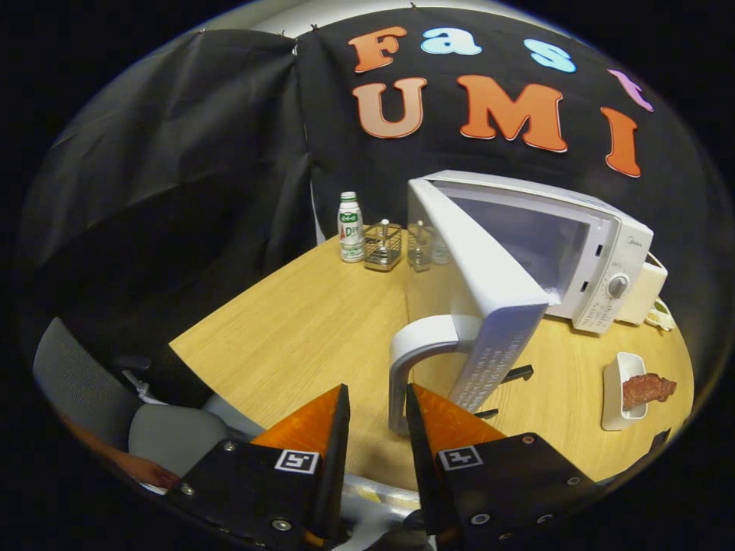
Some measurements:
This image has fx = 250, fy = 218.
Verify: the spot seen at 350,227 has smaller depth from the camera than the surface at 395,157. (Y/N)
Y
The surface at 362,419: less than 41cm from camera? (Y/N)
Y
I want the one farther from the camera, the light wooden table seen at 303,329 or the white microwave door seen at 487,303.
The light wooden table
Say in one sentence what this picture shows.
A fisheye view shows a gripper in front of an open white microwave on a wooden table, with colorful letters on a black backdrop behind it.
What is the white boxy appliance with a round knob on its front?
A microwave oven
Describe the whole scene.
A white microwave with its door open stands on a light wooden table, with a white and green bottle and a small wire basket to its left and a white dish holding a reddish-brown item to its right. Behind the table, a black cloth backdrop has colorful letters reading "Fast UMI". Two orange and black gripper fingers reach in from the bottom, and a grey chair is at the lower left.
